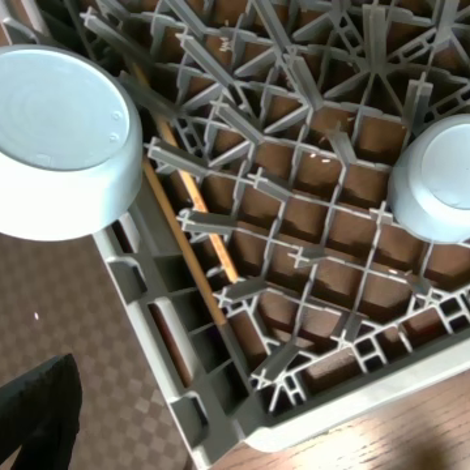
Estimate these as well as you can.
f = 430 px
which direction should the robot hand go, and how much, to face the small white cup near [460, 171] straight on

Right by 0.087 meters, up by 0.012 meters.

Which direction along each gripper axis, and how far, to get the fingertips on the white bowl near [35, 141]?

Left by 0.132 meters, up by 0.023 meters, forward by 0.150 meters.

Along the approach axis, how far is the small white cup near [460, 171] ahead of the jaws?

0.133 meters.

